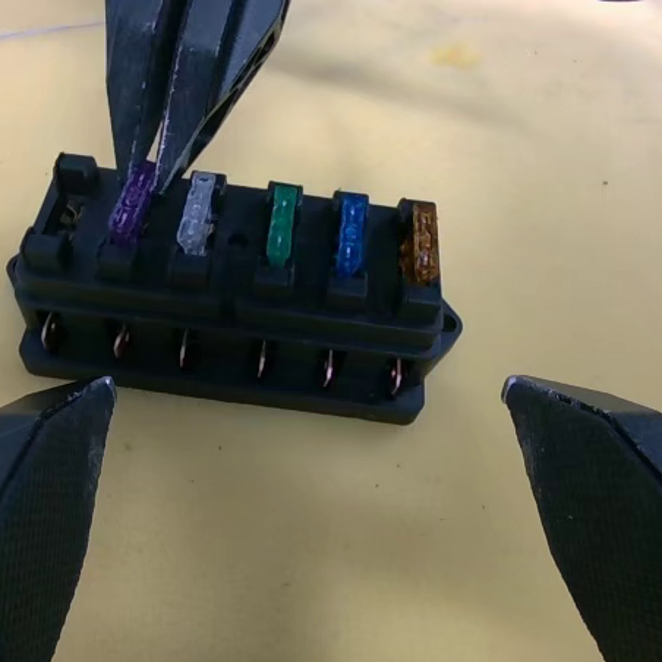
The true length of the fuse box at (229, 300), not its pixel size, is 106 mm.
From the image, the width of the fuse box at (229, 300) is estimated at 51 mm.
